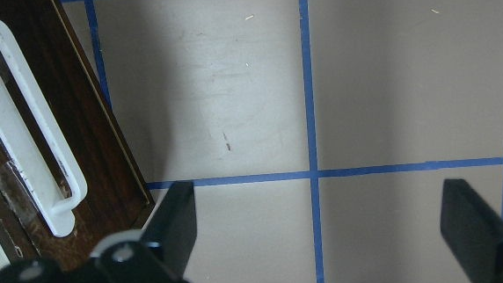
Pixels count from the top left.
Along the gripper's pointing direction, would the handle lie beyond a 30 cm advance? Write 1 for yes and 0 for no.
0
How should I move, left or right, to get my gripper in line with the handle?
left
